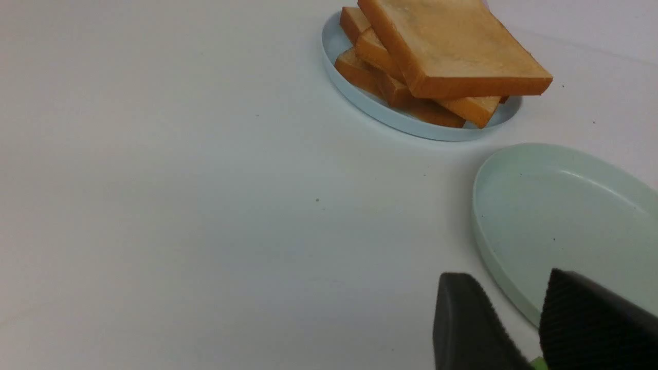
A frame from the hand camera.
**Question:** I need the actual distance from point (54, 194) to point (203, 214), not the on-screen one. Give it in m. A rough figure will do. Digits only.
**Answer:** 0.08

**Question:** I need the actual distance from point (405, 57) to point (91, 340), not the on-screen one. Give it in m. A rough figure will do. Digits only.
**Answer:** 0.25

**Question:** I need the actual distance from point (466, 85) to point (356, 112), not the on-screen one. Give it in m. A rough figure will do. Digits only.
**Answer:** 0.09

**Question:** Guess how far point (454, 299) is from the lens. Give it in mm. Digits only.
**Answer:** 101

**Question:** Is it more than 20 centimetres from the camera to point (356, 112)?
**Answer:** yes

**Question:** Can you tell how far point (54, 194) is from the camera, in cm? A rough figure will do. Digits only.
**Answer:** 26

